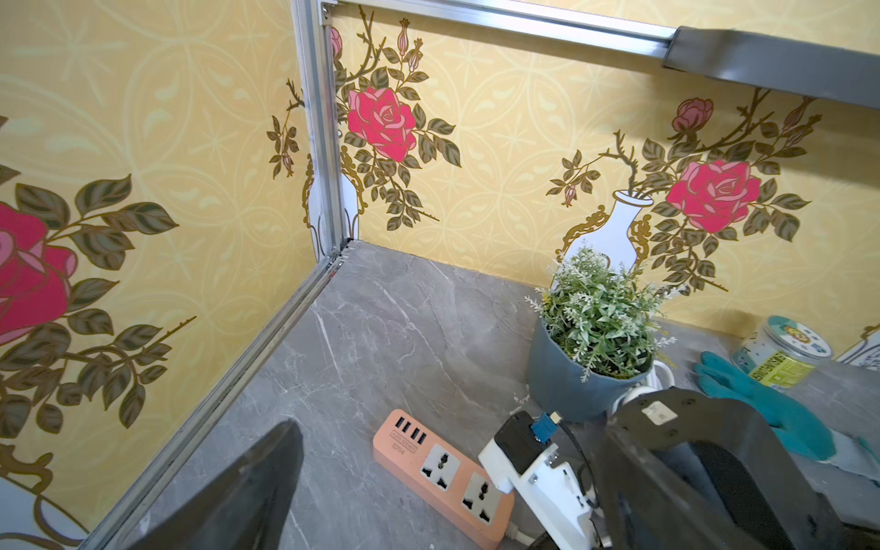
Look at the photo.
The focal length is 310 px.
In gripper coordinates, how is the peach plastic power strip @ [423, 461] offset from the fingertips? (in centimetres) Left by 2.1 cm, down by 23.7 cm, forward by 14.5 cm
